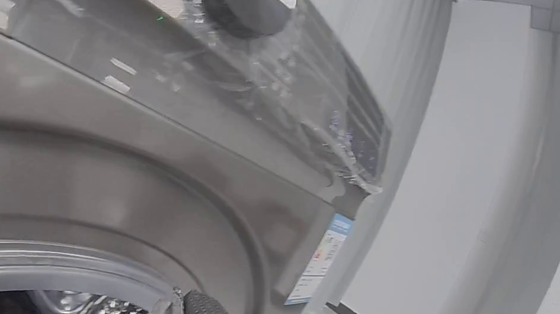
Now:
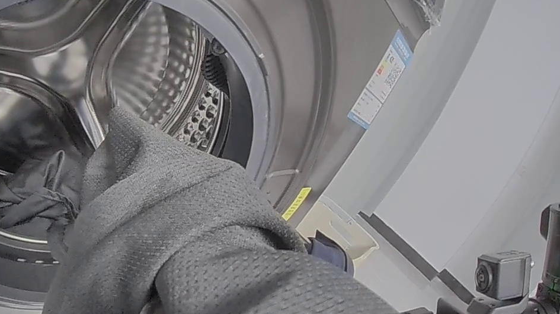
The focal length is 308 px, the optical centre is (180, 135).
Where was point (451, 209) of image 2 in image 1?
[419, 288]
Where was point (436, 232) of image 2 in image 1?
[406, 313]
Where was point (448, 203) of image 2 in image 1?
[415, 283]
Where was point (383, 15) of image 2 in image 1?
[318, 211]
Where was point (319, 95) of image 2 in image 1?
[252, 299]
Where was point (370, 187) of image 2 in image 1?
[334, 279]
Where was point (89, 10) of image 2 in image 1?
hidden
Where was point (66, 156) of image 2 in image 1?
out of view
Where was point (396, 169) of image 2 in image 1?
[358, 257]
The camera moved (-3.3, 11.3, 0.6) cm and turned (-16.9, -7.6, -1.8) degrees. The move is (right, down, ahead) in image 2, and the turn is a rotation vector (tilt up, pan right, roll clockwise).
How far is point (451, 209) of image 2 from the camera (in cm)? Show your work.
In image 1: (419, 288)
Lens distortion: too large to triangulate
Depth ≈ 170.8 cm
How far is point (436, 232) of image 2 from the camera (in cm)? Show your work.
In image 1: (406, 313)
Lens distortion: too large to triangulate
Depth ≈ 177.0 cm
